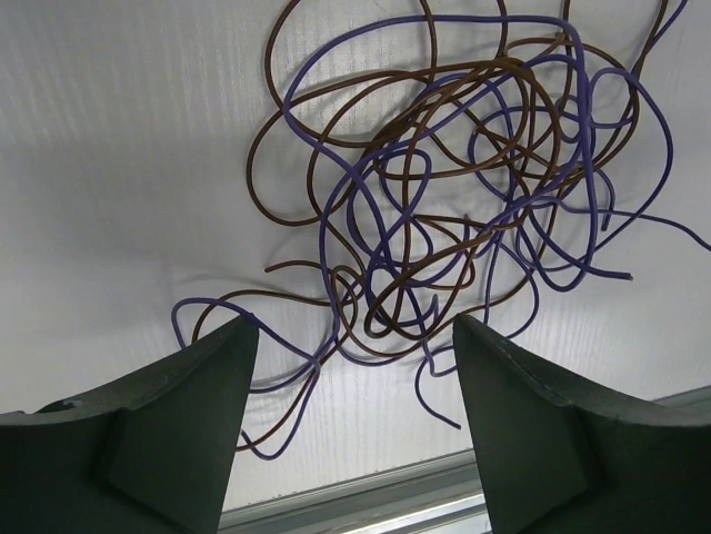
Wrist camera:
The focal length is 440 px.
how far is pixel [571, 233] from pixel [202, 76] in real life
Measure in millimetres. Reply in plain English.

In the real scene, pixel [202, 76] and pixel [571, 233] are separated by 165 millimetres, point to point.

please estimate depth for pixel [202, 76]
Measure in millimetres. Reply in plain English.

Measured from the camera, pixel [202, 76] is 132 millimetres away.

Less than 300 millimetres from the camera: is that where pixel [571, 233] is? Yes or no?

Yes

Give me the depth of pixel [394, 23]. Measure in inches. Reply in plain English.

The distance between the lens and pixel [394, 23] is 5.5 inches.

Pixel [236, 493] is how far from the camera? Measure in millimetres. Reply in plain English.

From the viewpoint of this photo, pixel [236, 493] is 212 millimetres away.

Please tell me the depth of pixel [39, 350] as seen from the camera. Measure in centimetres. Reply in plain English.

From the lens, pixel [39, 350] is about 15.7 centimetres away.

